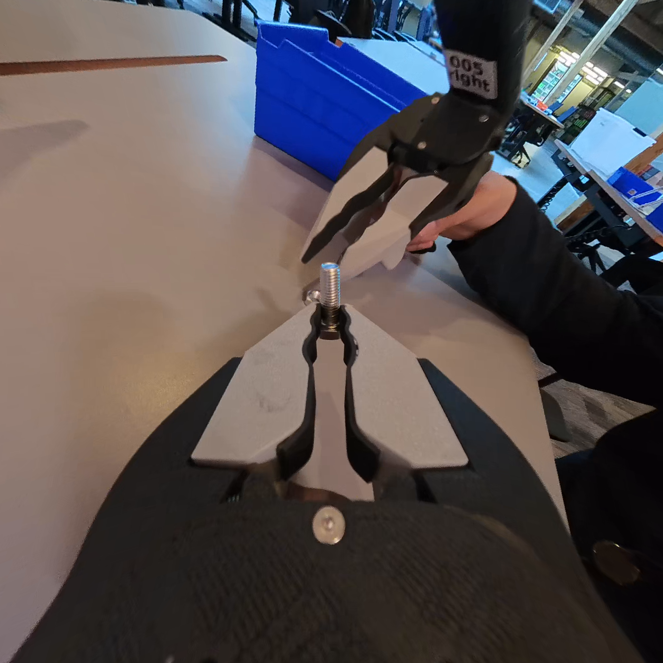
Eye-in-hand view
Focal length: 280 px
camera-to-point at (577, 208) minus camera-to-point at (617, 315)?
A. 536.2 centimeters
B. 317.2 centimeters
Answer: B. 317.2 centimeters
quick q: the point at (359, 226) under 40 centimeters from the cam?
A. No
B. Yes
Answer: B. Yes
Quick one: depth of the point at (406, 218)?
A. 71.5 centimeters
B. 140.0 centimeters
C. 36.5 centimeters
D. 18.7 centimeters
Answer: D. 18.7 centimeters
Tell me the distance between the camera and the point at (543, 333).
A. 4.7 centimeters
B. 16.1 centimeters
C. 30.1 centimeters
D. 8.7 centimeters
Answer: C. 30.1 centimeters
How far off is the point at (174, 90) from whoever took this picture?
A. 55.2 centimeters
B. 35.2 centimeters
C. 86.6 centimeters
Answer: B. 35.2 centimeters
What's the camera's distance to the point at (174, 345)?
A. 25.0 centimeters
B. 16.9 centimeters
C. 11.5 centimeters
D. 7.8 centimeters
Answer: B. 16.9 centimeters
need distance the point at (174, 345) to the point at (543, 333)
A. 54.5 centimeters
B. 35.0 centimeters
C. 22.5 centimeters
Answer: B. 35.0 centimeters
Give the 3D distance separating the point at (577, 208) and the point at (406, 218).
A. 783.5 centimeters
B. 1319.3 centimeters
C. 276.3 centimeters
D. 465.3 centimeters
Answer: D. 465.3 centimeters
